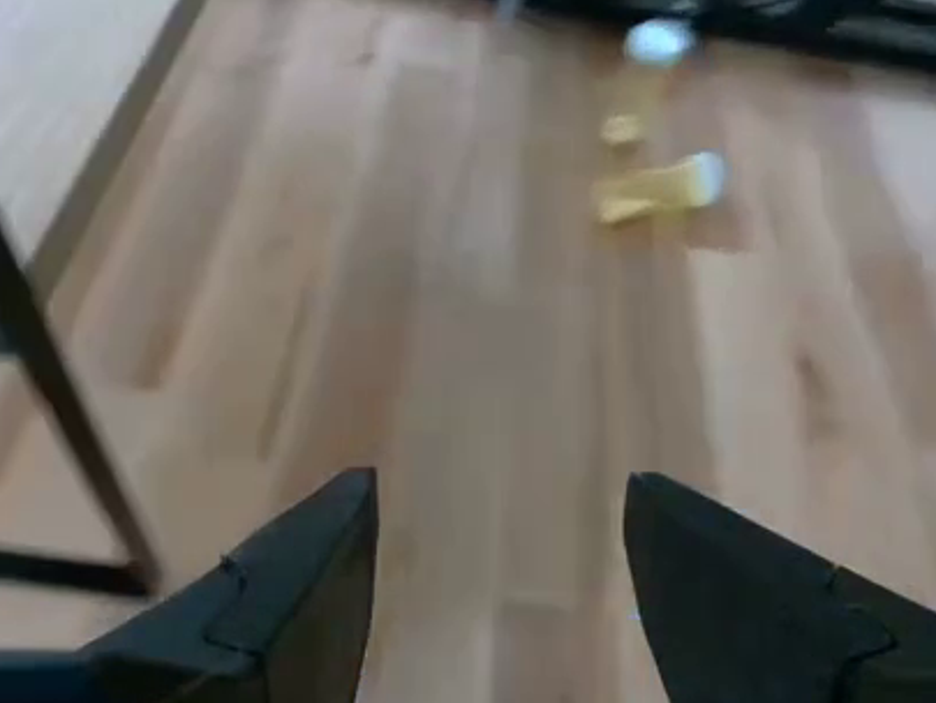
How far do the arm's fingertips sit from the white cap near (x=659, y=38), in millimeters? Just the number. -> 330
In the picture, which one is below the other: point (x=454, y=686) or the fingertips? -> point (x=454, y=686)
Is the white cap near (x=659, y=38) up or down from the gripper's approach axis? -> up
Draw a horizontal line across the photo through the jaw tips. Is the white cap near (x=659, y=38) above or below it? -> above
